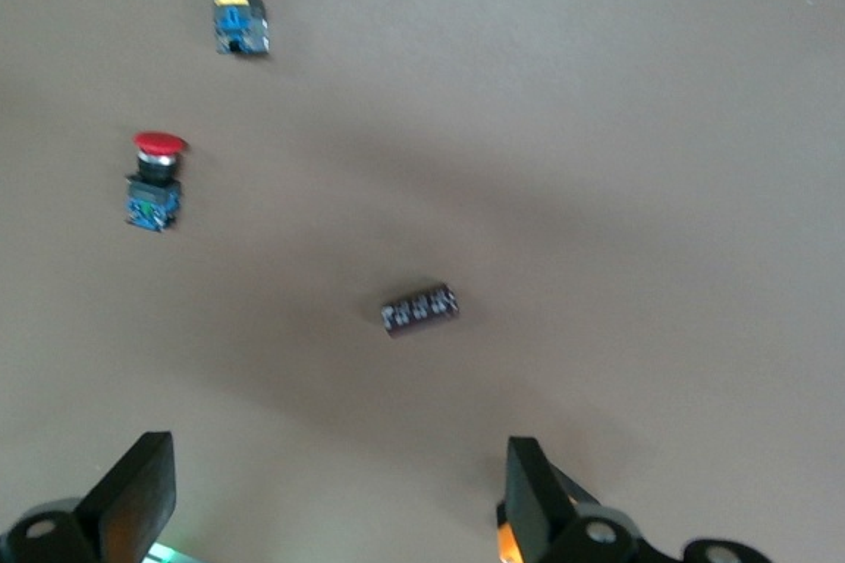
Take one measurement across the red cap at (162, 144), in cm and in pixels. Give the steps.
Real size ~ 3.8 cm
Edges: (135, 144), (185, 144)
Apparent size = 185 - 135 = 50 px
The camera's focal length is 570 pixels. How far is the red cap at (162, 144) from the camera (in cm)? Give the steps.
Depth = focal length * real size / apparent size = 570 * 3.8 / 50 = 43.3 cm
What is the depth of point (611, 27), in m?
0.418
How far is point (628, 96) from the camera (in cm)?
43.2
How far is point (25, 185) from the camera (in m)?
0.512
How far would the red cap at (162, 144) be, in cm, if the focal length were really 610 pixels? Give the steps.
Depth = focal length * real size / apparent size = 610 * 3.8 / 50 = 46.4 cm
